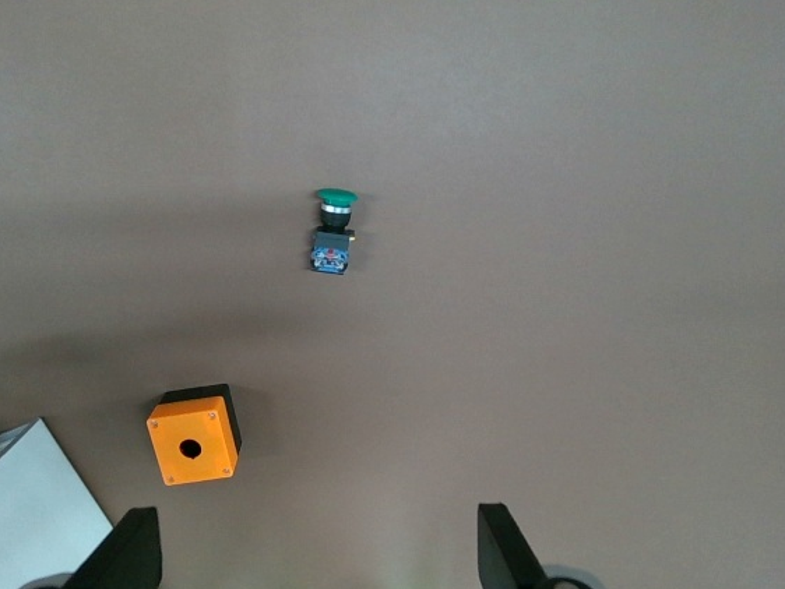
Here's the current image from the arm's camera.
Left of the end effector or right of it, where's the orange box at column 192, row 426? left
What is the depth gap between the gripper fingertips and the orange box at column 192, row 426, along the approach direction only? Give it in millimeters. 364
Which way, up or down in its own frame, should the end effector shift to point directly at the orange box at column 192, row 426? down
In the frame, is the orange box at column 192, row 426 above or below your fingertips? above
